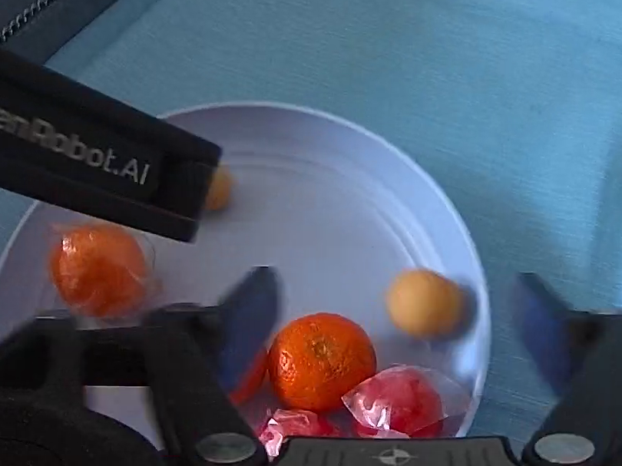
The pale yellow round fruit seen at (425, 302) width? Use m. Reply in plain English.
The pale yellow round fruit seen at (425, 302) is approximately 0.028m in width.

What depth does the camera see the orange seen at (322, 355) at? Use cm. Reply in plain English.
The orange seen at (322, 355) appears at a camera distance of 17.8cm.

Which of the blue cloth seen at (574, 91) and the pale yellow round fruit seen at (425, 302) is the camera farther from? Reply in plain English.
Between the blue cloth seen at (574, 91) and the pale yellow round fruit seen at (425, 302), the object deeper in the scene is the blue cloth.

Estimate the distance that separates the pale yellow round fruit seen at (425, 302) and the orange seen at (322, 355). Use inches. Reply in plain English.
The Euclidean distance from the pale yellow round fruit seen at (425, 302) to the orange seen at (322, 355) measures 1.6in.

